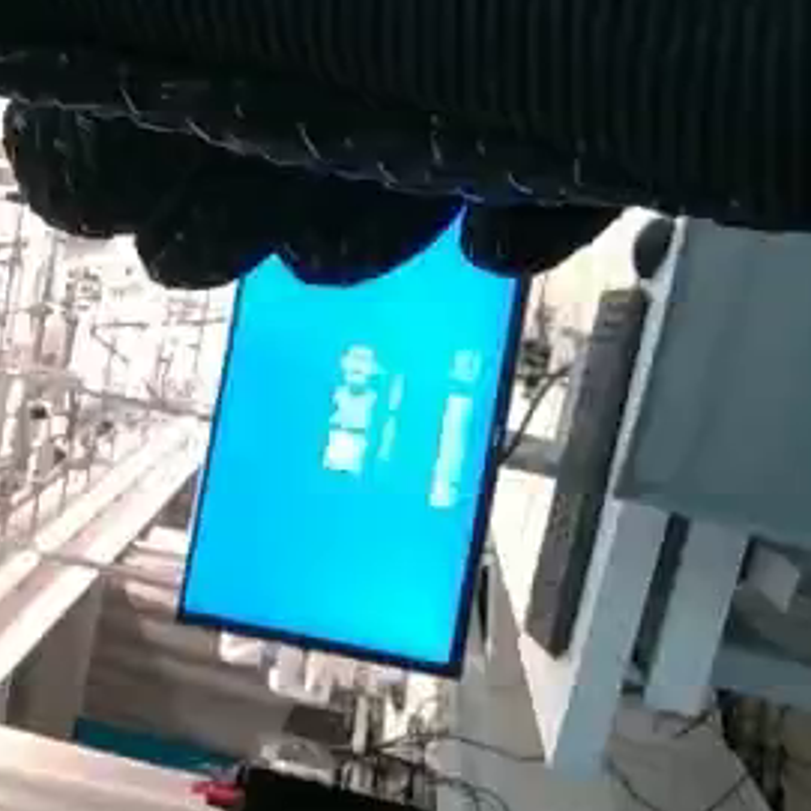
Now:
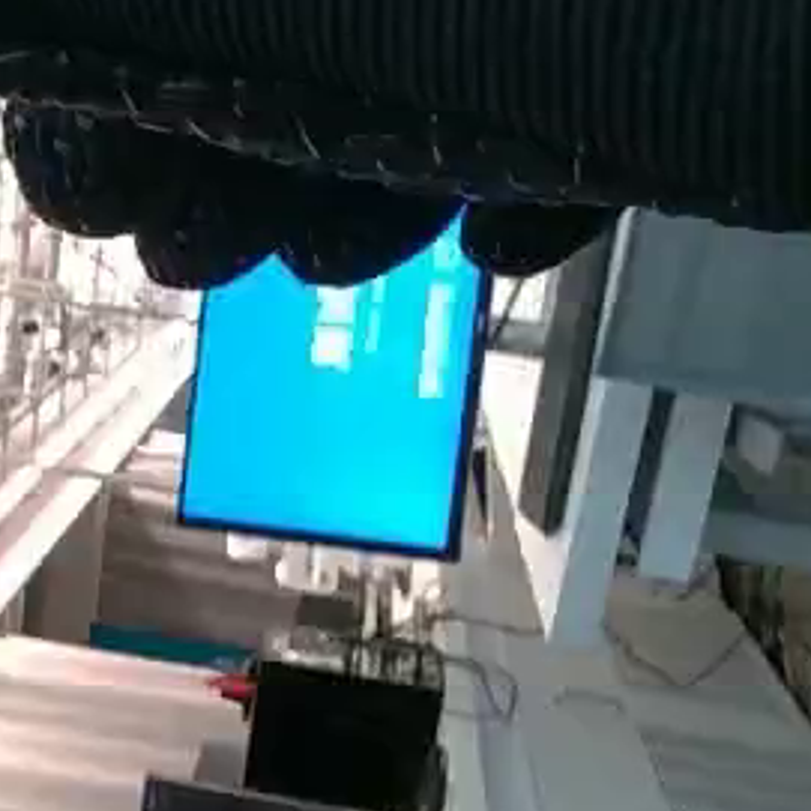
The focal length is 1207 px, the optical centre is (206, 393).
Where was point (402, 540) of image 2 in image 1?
[404, 651]
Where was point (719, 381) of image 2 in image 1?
[735, 509]
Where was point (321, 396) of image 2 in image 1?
[332, 499]
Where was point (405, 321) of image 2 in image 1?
[420, 430]
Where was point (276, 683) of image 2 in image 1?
[264, 793]
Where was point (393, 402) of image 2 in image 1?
[404, 510]
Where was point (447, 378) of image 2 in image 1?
[459, 490]
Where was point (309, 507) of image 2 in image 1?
[312, 611]
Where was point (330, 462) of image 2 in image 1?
[336, 566]
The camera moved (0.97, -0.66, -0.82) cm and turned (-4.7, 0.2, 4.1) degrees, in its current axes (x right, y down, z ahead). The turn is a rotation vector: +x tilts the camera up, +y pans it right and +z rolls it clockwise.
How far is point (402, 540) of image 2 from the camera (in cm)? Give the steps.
Match in image 1: (404, 651)
Lens distortion: small
With the camera's turn undone = (404, 651) rotated by (4.7, -0.2, -4.1) degrees = (411, 535)
Disparity in x = 411 - 402 = 9 px, too small to triangulate
Depth by eye: about 144.5 cm
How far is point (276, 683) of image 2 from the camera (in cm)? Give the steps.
Match in image 1: (264, 793)
Lens distortion: small
With the camera's turn undone = (264, 793) rotated by (4.7, -0.2, -4.1) degrees = (283, 681)
Disparity in x = 283 - 276 = 7 px, too small to triangulate
Depth by eye: about 221.2 cm
